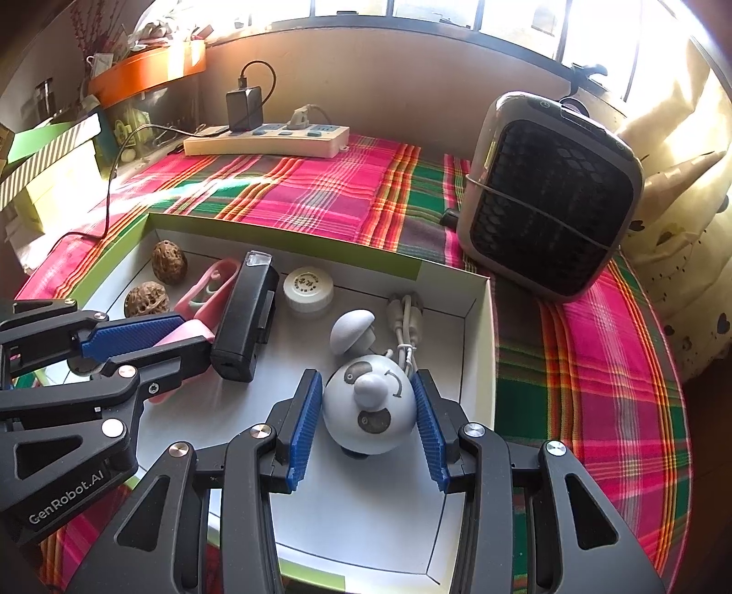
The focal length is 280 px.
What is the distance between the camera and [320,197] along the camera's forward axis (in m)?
0.241

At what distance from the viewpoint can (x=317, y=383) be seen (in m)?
0.112

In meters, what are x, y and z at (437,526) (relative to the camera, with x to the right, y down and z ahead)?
(0.032, 0.094, 0.091)

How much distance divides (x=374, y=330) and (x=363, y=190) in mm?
165

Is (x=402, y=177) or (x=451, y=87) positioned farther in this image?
(x=451, y=87)

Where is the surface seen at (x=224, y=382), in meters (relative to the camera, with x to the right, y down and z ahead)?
(-0.070, 0.038, 0.126)

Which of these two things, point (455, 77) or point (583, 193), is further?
point (455, 77)

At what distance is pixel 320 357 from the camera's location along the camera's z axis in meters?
0.140

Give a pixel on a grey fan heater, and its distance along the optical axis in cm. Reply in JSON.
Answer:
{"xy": [549, 201], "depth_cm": 13.4}

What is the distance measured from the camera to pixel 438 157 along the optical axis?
35.0 cm

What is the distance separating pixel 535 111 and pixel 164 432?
0.261 m

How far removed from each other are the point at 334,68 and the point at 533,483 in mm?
547

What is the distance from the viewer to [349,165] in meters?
0.299

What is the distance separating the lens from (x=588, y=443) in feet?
0.373

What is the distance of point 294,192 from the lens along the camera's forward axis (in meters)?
0.244

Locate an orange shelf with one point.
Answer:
(147, 76)

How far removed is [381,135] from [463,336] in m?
0.404

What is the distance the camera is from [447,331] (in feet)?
0.512

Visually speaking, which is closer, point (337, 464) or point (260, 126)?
point (337, 464)

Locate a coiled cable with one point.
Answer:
(405, 320)

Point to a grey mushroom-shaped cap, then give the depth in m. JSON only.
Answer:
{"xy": [351, 327], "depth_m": 0.125}
